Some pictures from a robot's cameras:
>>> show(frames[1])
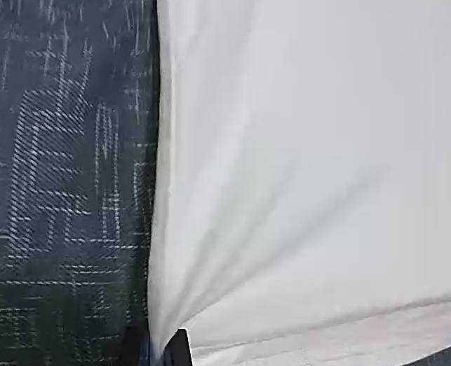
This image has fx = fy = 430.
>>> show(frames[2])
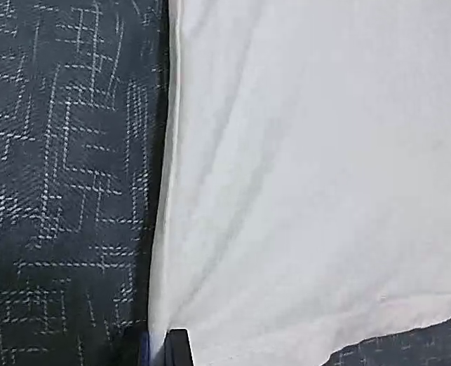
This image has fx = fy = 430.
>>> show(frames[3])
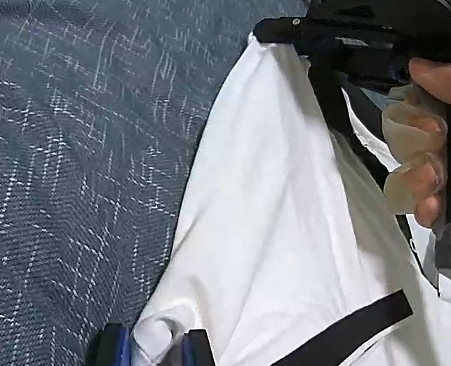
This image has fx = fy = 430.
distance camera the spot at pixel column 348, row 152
roughly 11.5 inches
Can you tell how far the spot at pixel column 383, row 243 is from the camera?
roughly 10.2 inches
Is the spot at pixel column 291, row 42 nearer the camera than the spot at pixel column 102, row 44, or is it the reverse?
the spot at pixel column 102, row 44
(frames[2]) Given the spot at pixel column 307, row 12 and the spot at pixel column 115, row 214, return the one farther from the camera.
the spot at pixel column 307, row 12
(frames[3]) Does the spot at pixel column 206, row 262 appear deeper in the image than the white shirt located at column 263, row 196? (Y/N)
N
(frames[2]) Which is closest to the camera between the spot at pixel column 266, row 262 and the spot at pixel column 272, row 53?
the spot at pixel column 266, row 262
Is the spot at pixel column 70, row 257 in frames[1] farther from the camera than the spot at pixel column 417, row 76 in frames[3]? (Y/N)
N
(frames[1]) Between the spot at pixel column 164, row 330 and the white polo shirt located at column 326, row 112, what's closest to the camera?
the spot at pixel column 164, row 330
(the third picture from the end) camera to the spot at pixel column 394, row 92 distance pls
roughly 11.2 inches
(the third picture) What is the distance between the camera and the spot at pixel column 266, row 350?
roughly 5.6 inches
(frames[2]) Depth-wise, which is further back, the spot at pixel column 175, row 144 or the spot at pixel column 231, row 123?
the spot at pixel column 231, row 123
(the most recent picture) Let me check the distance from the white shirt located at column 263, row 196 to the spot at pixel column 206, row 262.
roughly 2.1 inches
